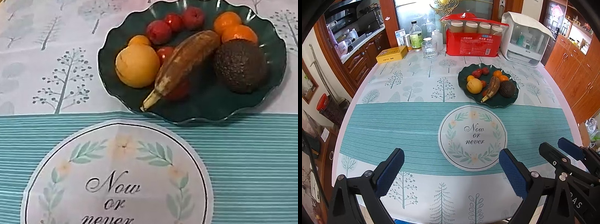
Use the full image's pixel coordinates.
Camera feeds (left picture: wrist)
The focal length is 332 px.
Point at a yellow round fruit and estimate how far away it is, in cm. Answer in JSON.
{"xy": [136, 66], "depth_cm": 37.1}
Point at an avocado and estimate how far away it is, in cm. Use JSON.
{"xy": [241, 66], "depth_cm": 34.5}
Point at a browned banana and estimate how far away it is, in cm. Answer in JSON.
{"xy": [184, 63], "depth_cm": 33.3}
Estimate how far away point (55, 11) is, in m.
0.546
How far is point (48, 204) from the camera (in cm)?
33.6
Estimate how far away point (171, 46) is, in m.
0.441
